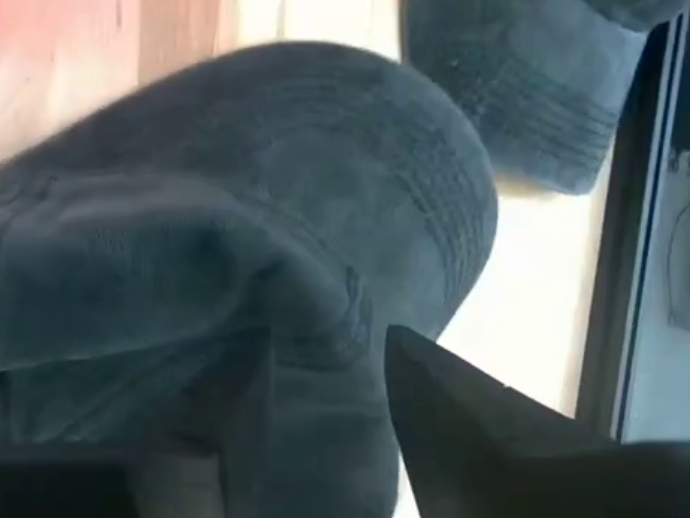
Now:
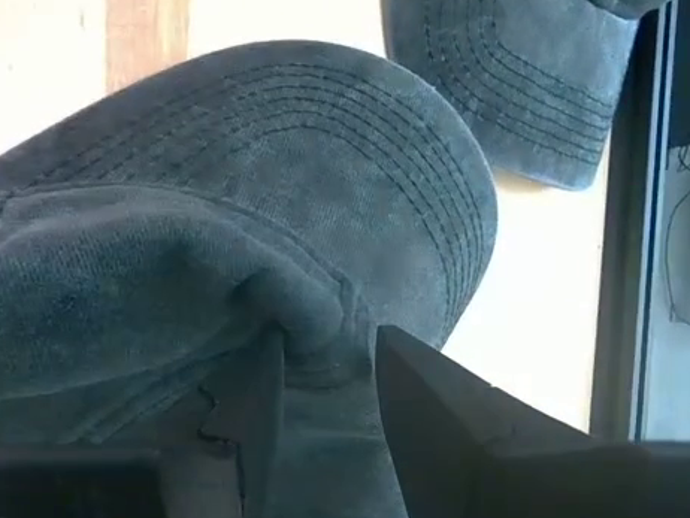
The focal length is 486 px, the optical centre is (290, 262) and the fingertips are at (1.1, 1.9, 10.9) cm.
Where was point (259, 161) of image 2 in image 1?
[278, 157]
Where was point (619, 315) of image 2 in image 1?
[610, 316]
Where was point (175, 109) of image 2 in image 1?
[203, 104]
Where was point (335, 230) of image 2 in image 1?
[346, 225]
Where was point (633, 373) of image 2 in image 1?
[620, 370]
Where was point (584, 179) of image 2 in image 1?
[584, 184]
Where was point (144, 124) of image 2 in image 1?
[173, 117]
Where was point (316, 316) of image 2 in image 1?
[323, 304]
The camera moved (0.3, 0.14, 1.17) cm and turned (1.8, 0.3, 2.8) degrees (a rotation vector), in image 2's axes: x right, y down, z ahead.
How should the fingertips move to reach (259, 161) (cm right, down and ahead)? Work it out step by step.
In image 1: (278, 157)
Lens distortion: small
With the camera's turn undone = (278, 157) rotated by (-1.8, -0.3, -2.8) degrees = (271, 174)
Shift in y = 174 − 161 = 13 px
Pixels from centre = 174 − 262 = -88 px
Depth = (focal length × move down − pixels from centre × move ahead) ÷ shift = (486 × 0.14 − (-88) × 1.17) ÷ 13 = (68.04 − (-102.96)) ÷ 13 = 171 ÷ 13 = 13.2 cm
Right of the camera = (x − centre x) × depth ÷ focal length = (259 − 290) × 13.2 ÷ 486 = -0.8 cm
Down from the camera = (y − centre y) × depth ÷ focal length = (161 − 262) × 13.2 ÷ 486 = -2.7 cm
From the fingertips = (right, down, depth) − fingertips = (-0.8, -2.7, 13.2) − (1.1, 1.9, 10.9) = (-1.9, -4.6, 2.3) cm
Would the fingertips close on that exact spot? no
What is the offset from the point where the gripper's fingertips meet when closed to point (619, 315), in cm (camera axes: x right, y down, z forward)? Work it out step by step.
In image 1: (610, 316)
Lens distortion: small
With the camera's turn undone = (610, 316) rotated by (-1.8, -0.3, -2.8) degrees = (610, 316)
Shift in x = 610 − 619 = -9 px, too small to triangulate
Estimated depth ≈ 27.2 cm
Right of the camera ≈ 18.6 cm
Down from the camera ≈ 3.0 cm
From the fingertips = (right, down, depth) − fingertips = (18.6, 3.0, 27.2) − (1.1, 1.9, 10.9) = (17.5, 1.1, 16.3) cm
Would the fingertips close on that exact spot? no
